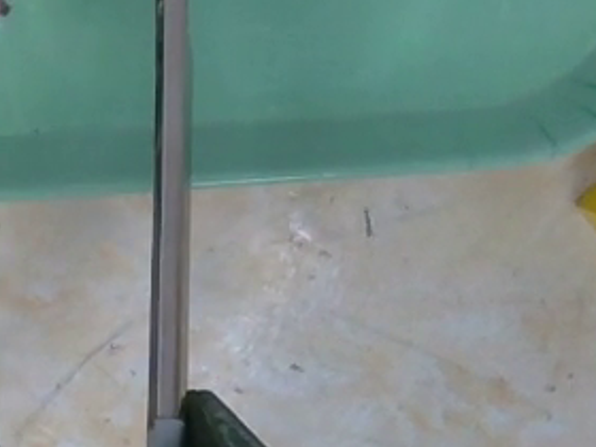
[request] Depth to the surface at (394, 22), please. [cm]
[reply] 21.6cm
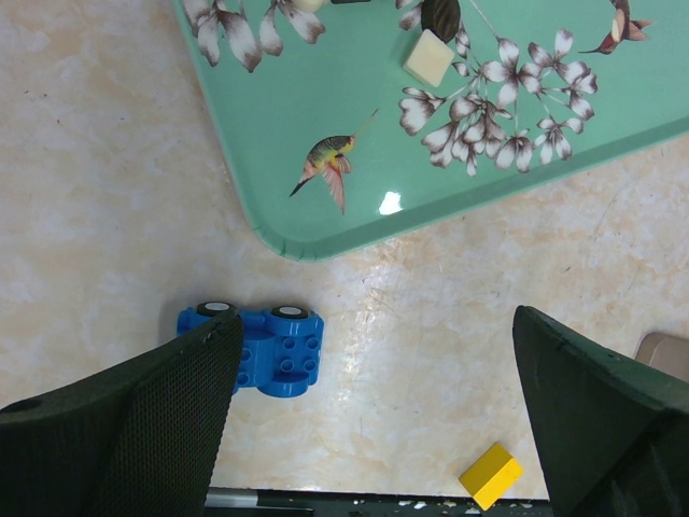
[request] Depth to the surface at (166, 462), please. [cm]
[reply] 9.8cm
